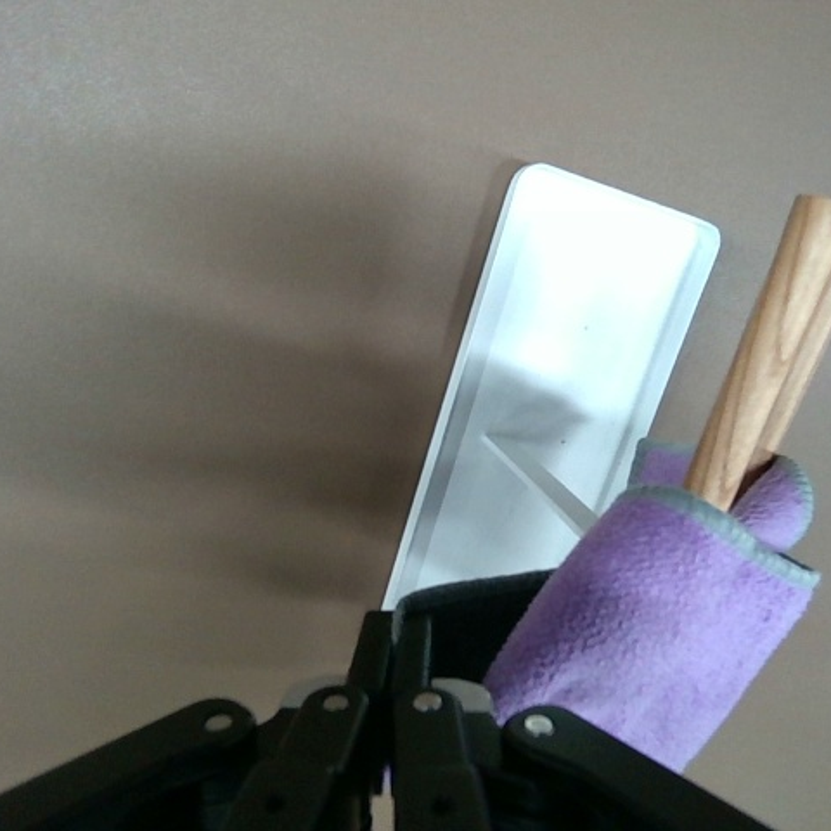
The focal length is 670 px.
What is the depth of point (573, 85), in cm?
27.2
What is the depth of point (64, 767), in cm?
9.8
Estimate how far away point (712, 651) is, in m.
0.19
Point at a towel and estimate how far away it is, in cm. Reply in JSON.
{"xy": [651, 631], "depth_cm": 18.3}
